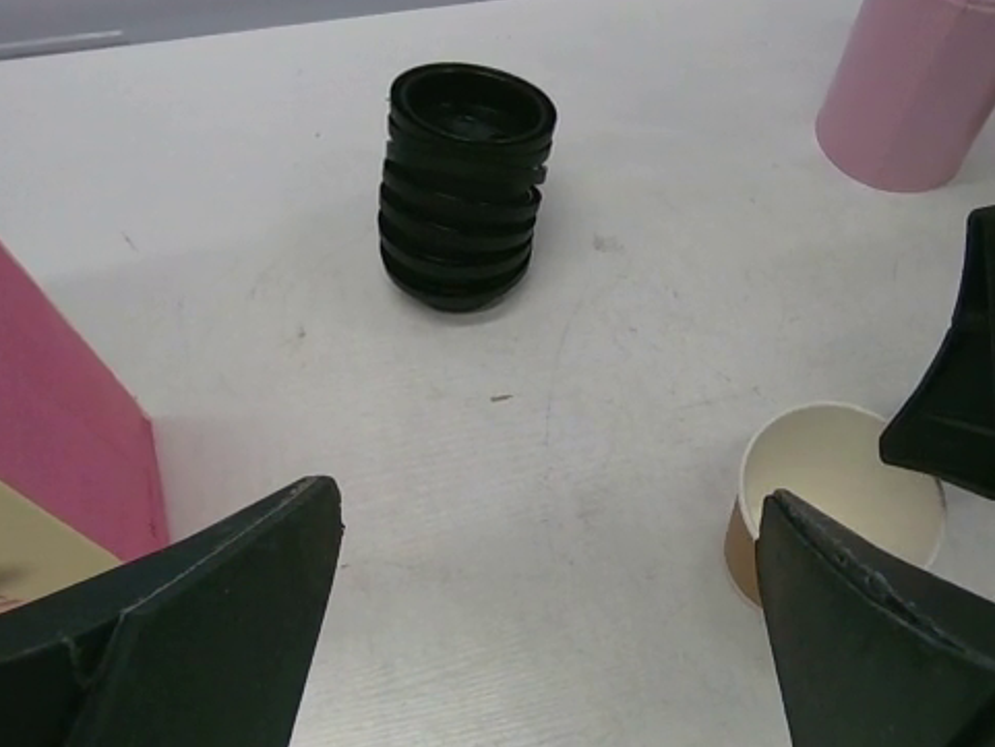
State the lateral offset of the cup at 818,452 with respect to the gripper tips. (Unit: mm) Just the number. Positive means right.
114
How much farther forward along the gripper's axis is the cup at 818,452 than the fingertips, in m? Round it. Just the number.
0.14
